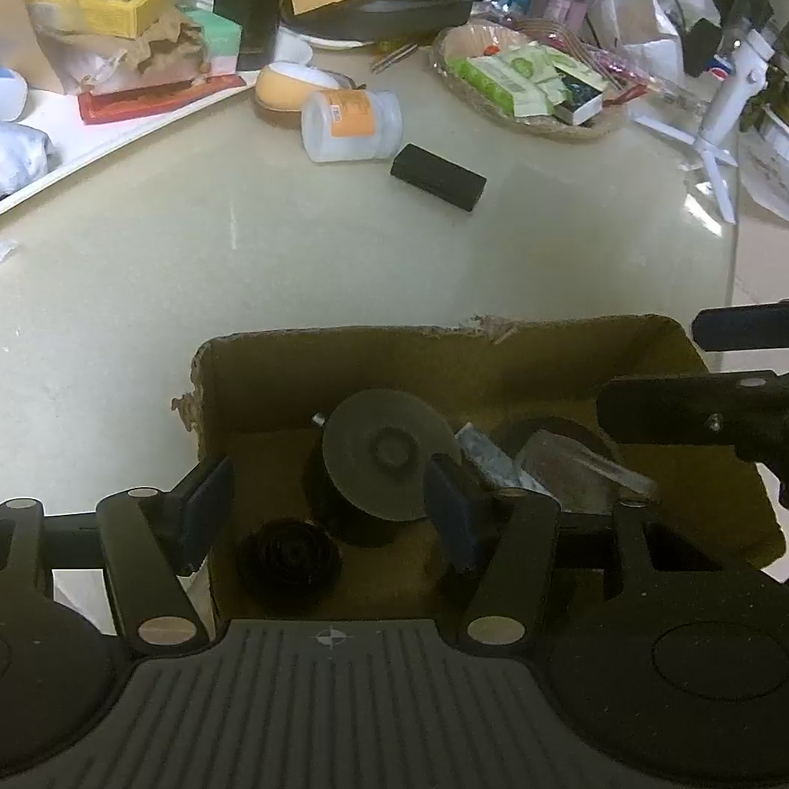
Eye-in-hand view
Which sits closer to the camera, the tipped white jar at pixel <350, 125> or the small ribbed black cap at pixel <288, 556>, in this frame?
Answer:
the small ribbed black cap
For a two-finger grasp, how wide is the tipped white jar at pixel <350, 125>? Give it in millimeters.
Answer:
73 millimeters
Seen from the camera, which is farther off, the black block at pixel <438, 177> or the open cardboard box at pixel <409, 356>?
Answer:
the black block
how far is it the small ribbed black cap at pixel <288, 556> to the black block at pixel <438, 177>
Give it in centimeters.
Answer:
29.1 centimeters
